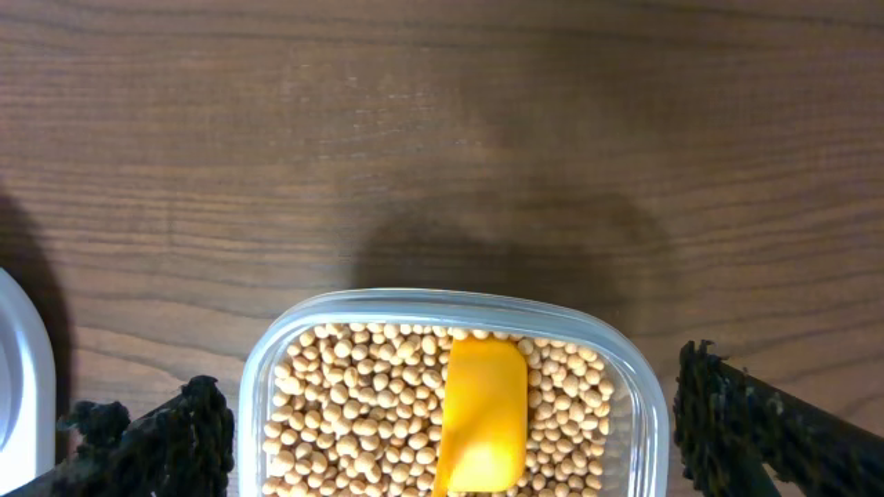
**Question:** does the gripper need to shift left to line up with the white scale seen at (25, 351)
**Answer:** yes

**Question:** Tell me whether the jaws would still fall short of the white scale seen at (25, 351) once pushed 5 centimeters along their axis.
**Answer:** yes

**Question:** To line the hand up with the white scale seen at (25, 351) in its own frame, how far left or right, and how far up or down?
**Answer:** 22.6 centimeters to the left, 8.2 centimeters down

